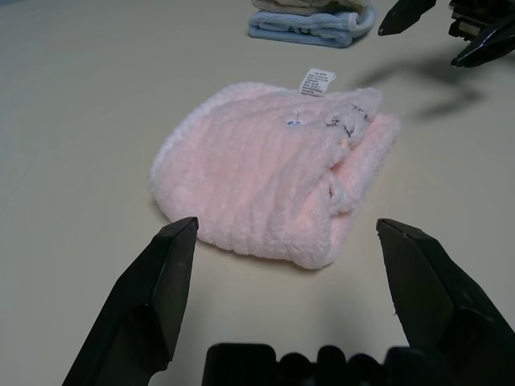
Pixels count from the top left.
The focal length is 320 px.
Any idea how wide the pink towel at (274, 165) is?
14.5 cm
Who is nearer to the camera, the pink towel at (274, 165) or the small white label?
the pink towel
